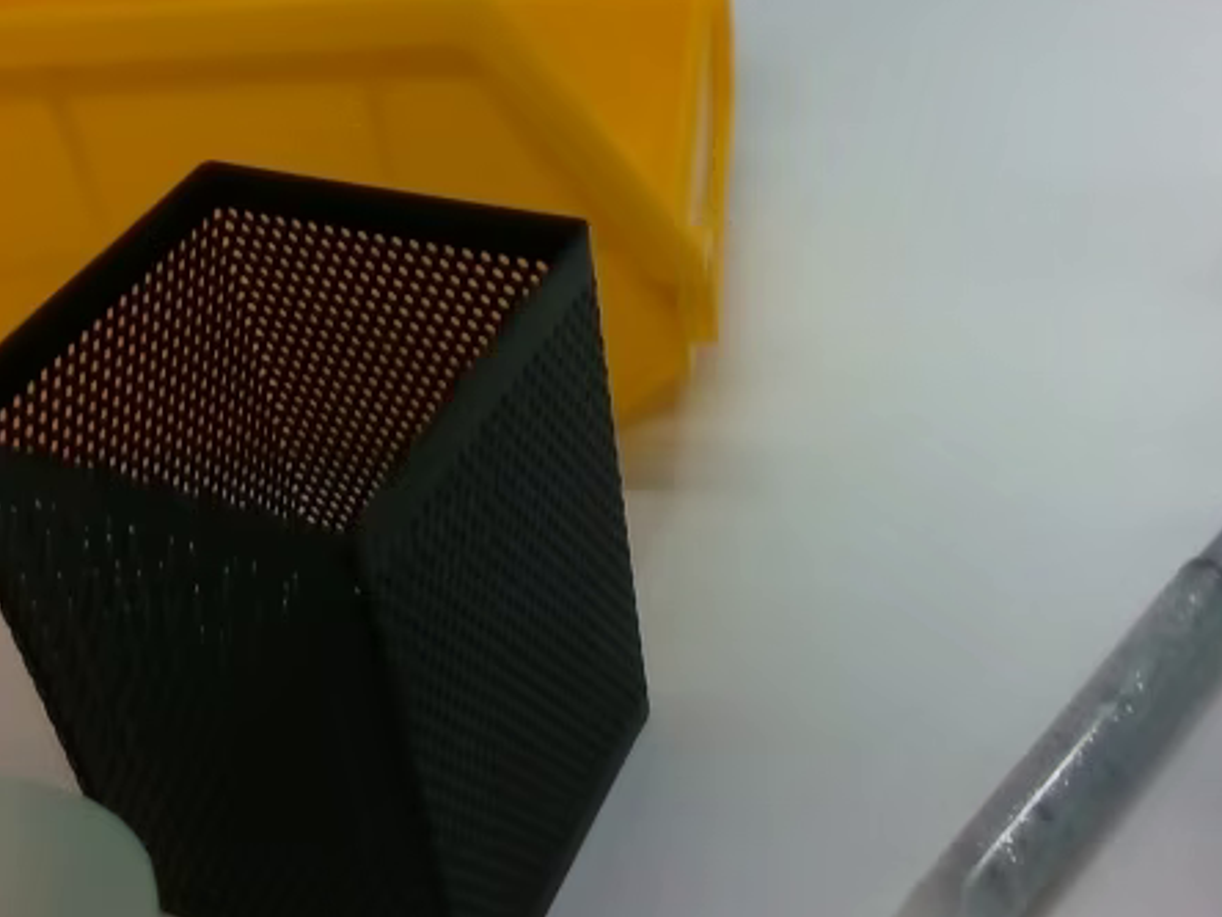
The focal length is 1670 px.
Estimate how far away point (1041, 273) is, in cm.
40.1
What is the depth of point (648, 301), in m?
0.332
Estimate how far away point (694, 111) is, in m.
0.368
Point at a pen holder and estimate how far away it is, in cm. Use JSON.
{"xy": [282, 480], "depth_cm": 29.7}
